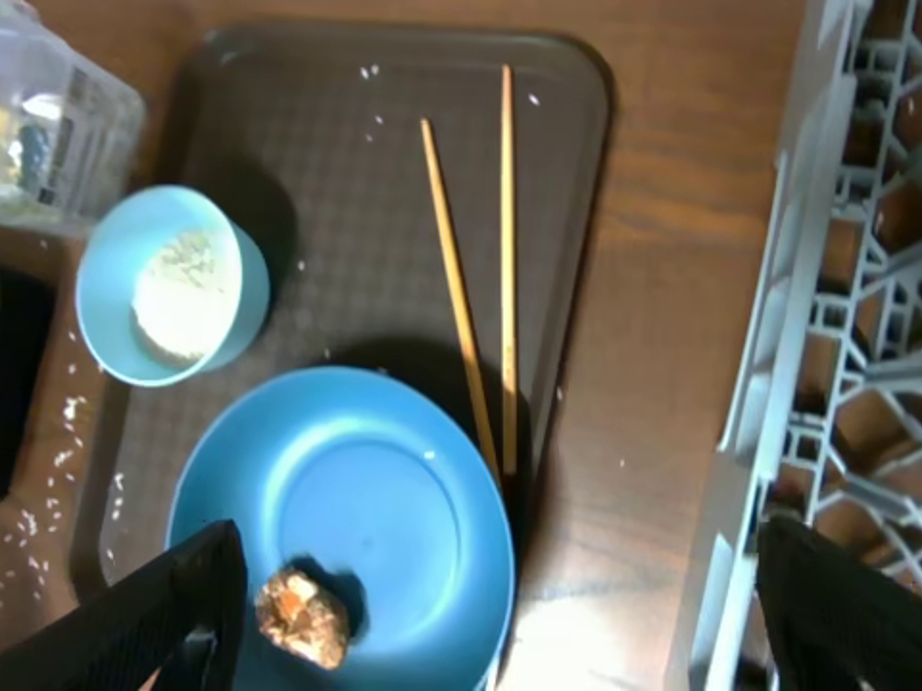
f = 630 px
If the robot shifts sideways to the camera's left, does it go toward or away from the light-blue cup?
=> toward
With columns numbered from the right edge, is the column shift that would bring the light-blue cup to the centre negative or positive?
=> negative
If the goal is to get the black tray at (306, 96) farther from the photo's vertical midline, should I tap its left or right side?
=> right
